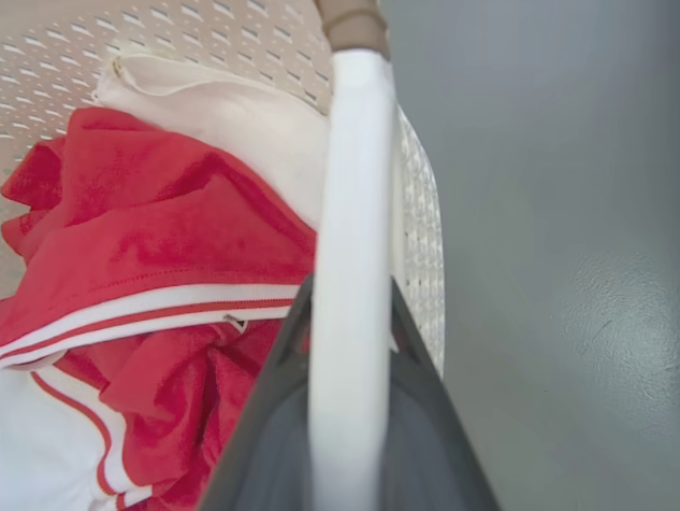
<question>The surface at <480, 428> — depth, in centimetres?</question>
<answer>37.5 cm from the camera.</answer>
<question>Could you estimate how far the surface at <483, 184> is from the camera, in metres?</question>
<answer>0.395 m from the camera.</answer>
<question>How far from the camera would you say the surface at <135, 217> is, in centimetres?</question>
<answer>Around 18.0 cm.</answer>
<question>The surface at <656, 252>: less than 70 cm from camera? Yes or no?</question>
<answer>yes</answer>
